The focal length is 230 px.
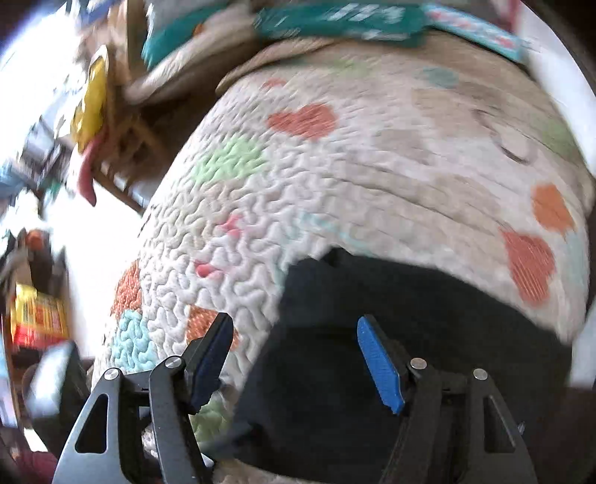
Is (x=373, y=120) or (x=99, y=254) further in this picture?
(x=99, y=254)

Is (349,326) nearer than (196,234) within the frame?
Yes

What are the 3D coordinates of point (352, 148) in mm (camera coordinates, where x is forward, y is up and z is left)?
(218, 115, -61)

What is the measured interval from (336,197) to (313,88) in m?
0.19

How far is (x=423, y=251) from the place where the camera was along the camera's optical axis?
0.18m

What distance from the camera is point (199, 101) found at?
37.23 inches

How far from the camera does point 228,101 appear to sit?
30.1 centimetres

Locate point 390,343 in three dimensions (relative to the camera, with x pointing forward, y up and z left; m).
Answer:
(0.085, -0.036, -0.040)

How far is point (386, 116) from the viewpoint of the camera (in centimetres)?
22.1

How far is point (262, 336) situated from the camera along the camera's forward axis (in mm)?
188

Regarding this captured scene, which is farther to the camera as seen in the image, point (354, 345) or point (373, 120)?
point (373, 120)

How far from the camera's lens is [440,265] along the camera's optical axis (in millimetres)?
169

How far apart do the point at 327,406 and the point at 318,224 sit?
155 mm

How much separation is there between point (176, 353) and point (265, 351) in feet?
0.32

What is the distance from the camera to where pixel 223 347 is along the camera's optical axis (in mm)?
100

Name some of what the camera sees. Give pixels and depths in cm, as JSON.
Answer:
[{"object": "wooden chair", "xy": [126, 148], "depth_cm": 63.0}, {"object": "pants", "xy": [409, 317], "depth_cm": 15.5}]

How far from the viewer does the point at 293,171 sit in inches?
8.93

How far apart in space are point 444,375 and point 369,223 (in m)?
0.15
